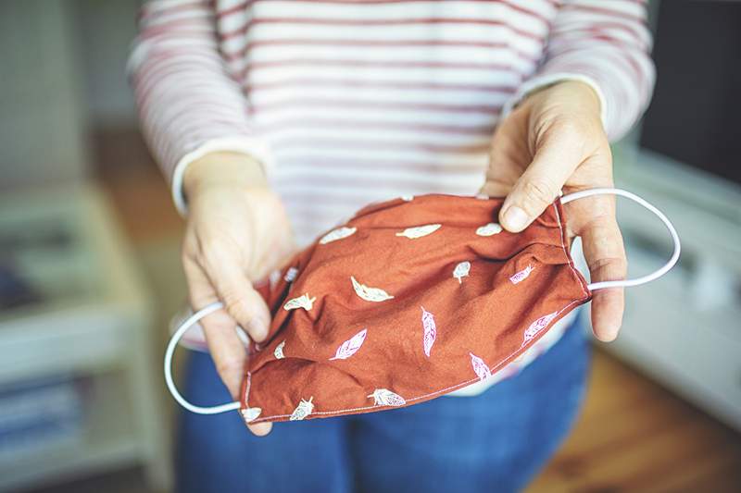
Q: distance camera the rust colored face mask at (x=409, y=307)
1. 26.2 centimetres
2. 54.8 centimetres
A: 2.
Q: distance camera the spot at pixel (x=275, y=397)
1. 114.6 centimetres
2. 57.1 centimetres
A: 2.
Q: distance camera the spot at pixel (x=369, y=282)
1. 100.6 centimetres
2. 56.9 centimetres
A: 2.
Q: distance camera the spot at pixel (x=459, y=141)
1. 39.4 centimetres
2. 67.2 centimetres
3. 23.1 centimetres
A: 2.
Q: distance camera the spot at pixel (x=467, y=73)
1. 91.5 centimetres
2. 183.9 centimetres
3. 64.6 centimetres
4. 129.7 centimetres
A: 3.
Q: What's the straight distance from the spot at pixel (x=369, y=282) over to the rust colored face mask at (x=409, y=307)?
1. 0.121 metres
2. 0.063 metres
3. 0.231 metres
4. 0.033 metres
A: 4.
